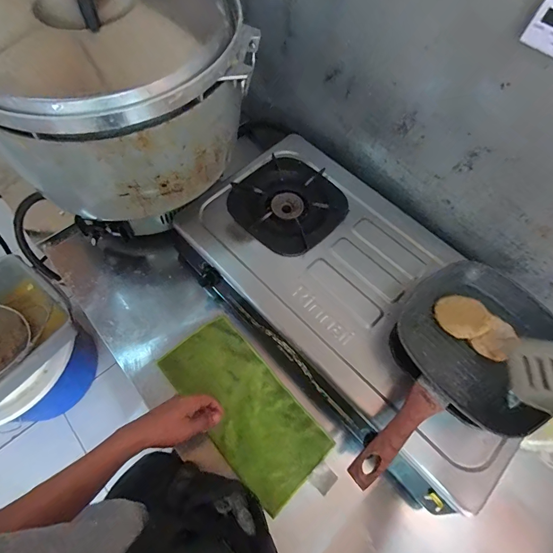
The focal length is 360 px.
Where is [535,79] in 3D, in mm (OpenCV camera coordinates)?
(338, -261, 488)

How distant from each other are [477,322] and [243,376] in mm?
413

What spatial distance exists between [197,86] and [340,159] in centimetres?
45.3

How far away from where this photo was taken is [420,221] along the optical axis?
774mm

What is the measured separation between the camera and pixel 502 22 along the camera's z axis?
475 millimetres

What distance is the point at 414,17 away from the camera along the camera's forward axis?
1.819 ft

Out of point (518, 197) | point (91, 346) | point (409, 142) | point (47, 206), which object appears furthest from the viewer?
point (91, 346)

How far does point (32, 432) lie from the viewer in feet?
4.325

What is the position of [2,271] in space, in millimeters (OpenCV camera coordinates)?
(-834, -17, 1017)

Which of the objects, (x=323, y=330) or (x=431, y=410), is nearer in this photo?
(x=431, y=410)

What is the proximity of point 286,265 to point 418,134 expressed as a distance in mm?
337

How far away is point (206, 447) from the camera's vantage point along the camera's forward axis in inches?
28.15

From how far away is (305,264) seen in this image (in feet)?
2.267

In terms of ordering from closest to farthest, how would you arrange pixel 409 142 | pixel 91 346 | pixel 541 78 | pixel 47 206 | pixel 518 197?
1. pixel 541 78
2. pixel 518 197
3. pixel 409 142
4. pixel 47 206
5. pixel 91 346

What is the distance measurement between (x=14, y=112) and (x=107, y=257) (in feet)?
1.442

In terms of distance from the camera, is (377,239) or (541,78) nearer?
(541,78)

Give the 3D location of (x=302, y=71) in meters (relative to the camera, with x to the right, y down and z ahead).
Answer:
(0.053, -0.437, 0.745)

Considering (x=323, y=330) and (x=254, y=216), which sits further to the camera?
(x=254, y=216)

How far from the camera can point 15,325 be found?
41.21 inches

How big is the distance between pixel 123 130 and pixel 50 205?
0.437 meters

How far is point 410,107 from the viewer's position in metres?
0.638

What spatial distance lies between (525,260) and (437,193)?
0.185 m

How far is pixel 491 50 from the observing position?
1.647ft
